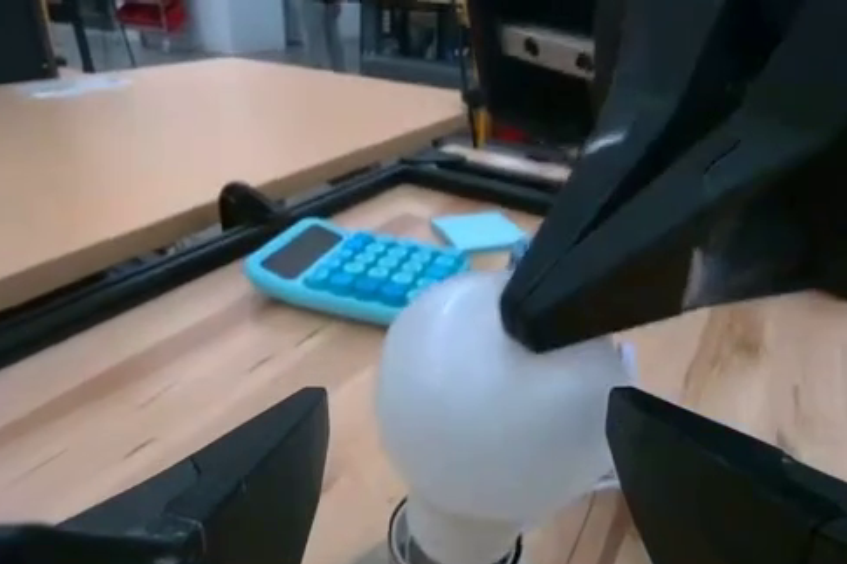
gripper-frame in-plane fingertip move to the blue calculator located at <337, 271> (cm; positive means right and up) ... [-7, -5]
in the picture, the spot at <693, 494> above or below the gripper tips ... below
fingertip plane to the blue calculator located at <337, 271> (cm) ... 31
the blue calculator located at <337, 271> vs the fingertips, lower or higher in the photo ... higher
